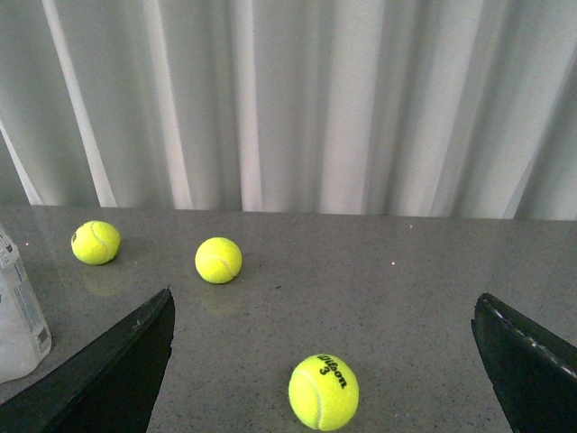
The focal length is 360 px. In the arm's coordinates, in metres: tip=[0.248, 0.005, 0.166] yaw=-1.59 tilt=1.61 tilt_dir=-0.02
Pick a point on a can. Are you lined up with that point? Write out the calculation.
Can: pixel (18, 326)
Where the gripper would land if it went straight down: below the image
Gap right in the image ≈ -0.295 m
Gap up in the image ≈ 0.196 m
Image right, in the arm's axes = (cos(yaw), sin(yaw)) = (cos(-1.59), sin(-1.59)) = (-0.019, -1.000)
Image up, in the arm's axes = (-sin(yaw), cos(yaw)) = (1.000, -0.019)
Move = gap right × image right + gap up × image up = -0.295 × (-0.019, -1.000) + 0.196 × (1.000, -0.019) = (0.202, 0.291) m
Goal = tip + move = (0.248, 0.005) + (0.202, 0.291) = (0.450, 0.296) m
Length of the move = √(0.202² + 0.291²) = 0.354 m
Lined up (within 0.02 m)? 0.354 ≥ 0.02, so no
